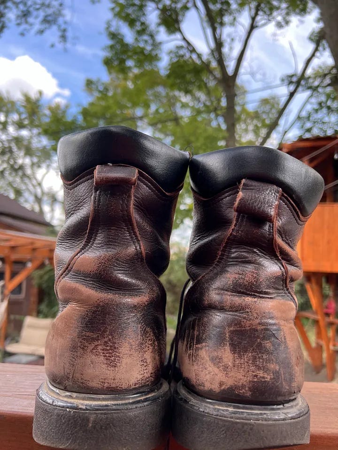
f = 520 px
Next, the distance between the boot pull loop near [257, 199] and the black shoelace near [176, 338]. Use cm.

Just about 12.0cm.

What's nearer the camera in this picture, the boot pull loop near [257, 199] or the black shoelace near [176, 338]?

Going with the boot pull loop.

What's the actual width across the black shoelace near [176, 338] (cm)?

Something like 0.3cm.

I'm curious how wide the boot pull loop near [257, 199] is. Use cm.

I'd estimate 2.3cm.

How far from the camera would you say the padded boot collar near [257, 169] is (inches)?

About 11.9in from the camera.

